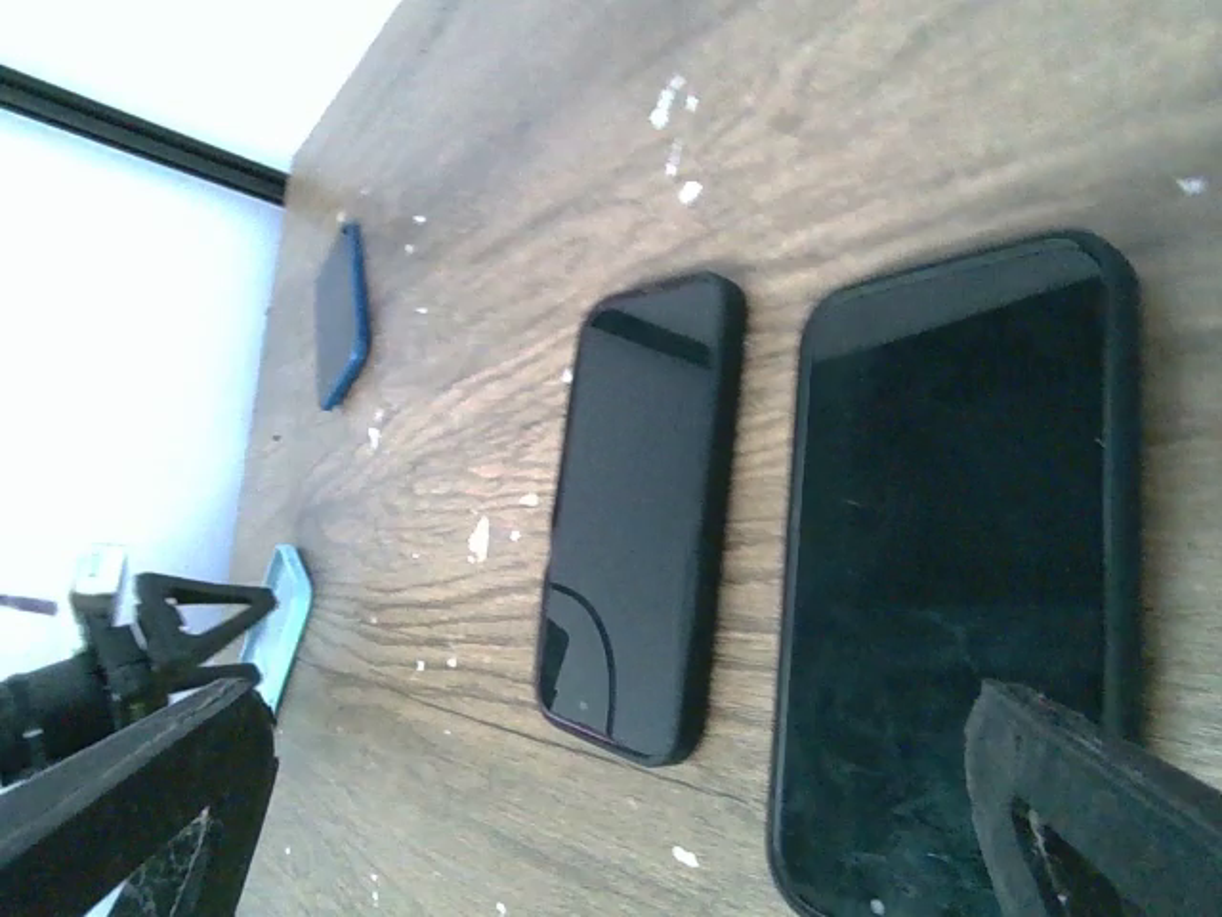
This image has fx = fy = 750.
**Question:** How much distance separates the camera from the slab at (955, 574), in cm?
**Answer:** 15.4 cm.

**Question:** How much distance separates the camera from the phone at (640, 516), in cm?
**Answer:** 23.5 cm.

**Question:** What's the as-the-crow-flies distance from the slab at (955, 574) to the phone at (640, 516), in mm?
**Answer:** Roughly 102 mm.

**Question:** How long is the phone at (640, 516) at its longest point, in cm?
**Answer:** 15.0 cm or so.

